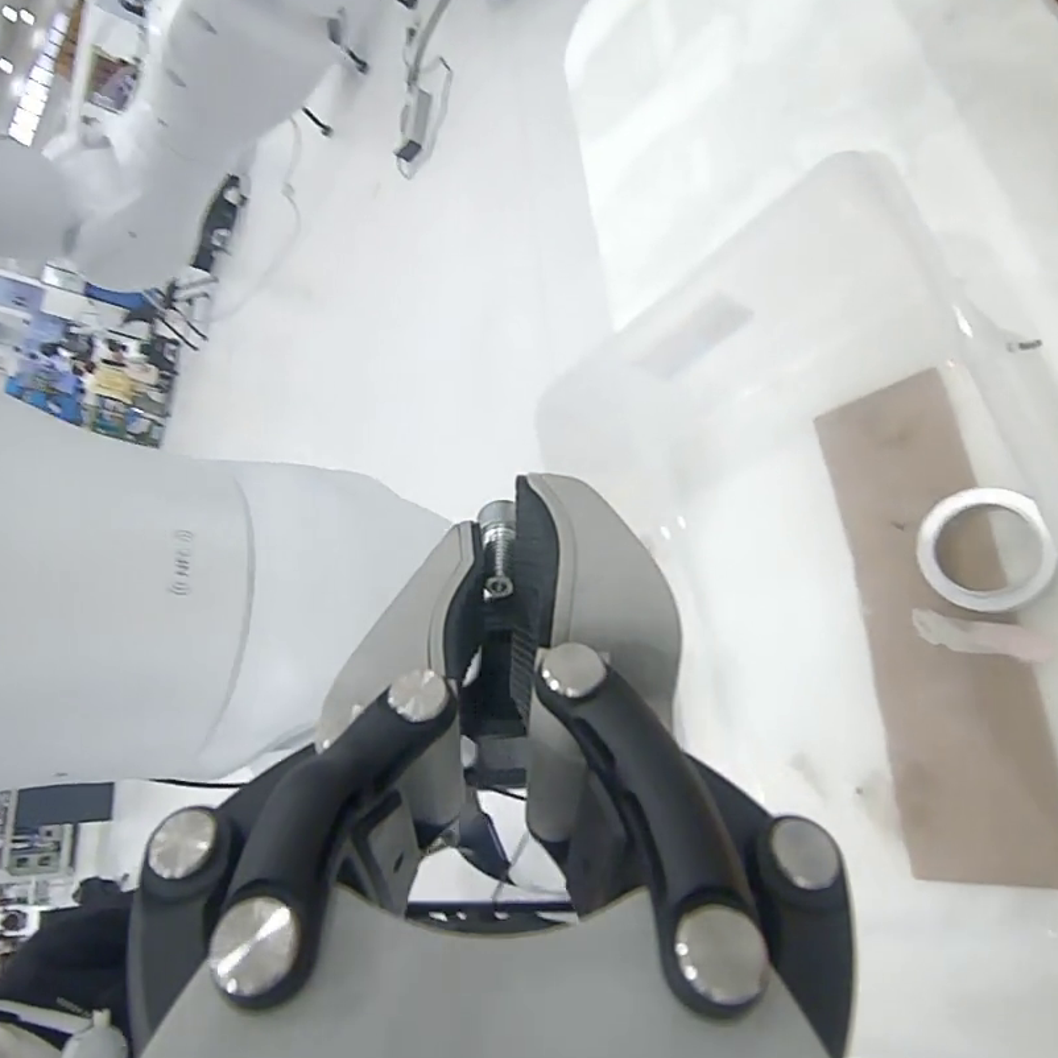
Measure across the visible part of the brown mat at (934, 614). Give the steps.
True span ≈ 21.5 cm
Endpoints: (881, 389), (1000, 886)
Span in the image = sqrt((1000 - 881)^2 + (886 - 389)^2) = 511 px
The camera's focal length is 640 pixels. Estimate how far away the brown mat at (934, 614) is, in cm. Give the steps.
Distance from the camera = focal length * true span / span in the image = 640 * 21.5 / 511 = 26.9 cm
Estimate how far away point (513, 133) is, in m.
1.934
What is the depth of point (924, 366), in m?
0.288
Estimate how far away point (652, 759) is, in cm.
7.7
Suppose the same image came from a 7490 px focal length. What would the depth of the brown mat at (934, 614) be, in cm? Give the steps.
Distance from the camera = focal length * true span / span in the image = 7490 * 21.5 / 511 = 315.1 cm
